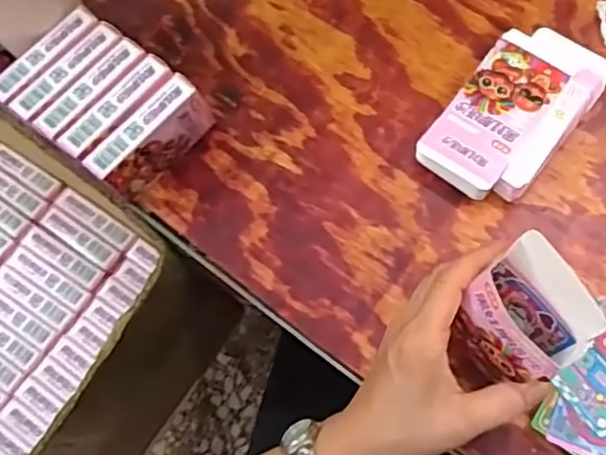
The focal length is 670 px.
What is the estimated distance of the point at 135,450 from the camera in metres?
0.669

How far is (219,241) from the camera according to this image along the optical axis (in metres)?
0.545

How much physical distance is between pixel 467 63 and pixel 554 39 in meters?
0.075

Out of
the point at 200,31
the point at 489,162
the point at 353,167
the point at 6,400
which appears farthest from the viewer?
the point at 6,400

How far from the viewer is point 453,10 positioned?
0.562 metres

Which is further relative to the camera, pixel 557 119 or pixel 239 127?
pixel 239 127

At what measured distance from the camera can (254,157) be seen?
55.4cm

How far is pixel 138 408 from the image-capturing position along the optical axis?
617 mm

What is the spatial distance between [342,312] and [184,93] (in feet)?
0.650

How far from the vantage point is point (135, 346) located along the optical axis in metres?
0.541

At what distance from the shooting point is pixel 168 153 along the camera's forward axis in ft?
1.777

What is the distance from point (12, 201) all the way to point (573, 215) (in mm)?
530

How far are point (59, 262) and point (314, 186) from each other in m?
0.287

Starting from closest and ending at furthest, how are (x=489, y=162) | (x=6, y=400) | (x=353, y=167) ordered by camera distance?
(x=489, y=162)
(x=353, y=167)
(x=6, y=400)

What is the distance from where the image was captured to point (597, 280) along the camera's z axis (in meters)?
0.474

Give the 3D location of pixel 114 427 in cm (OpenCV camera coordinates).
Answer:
(-14.5, 15.6, 59.2)

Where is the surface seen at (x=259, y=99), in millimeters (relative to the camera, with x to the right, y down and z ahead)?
(-34, -108, 572)

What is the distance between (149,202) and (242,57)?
0.471 ft

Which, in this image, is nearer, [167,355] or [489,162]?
[489,162]

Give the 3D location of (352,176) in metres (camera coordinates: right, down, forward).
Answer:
(0.041, -0.042, 0.537)

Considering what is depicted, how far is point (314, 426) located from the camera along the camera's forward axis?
1.374ft

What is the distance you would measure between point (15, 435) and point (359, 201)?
0.378 metres

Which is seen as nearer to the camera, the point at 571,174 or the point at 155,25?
the point at 571,174
